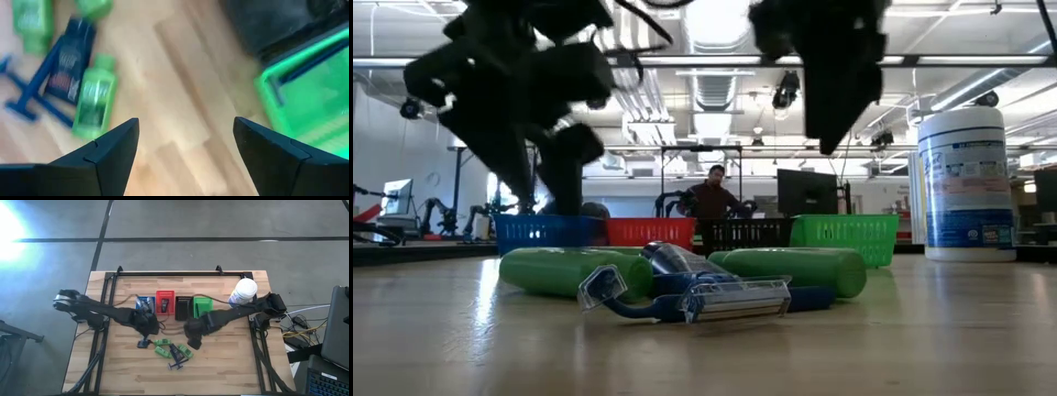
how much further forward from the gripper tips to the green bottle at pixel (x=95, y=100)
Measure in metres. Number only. 0.089
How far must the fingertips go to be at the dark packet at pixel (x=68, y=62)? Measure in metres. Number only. 0.172
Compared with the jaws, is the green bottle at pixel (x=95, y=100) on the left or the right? left
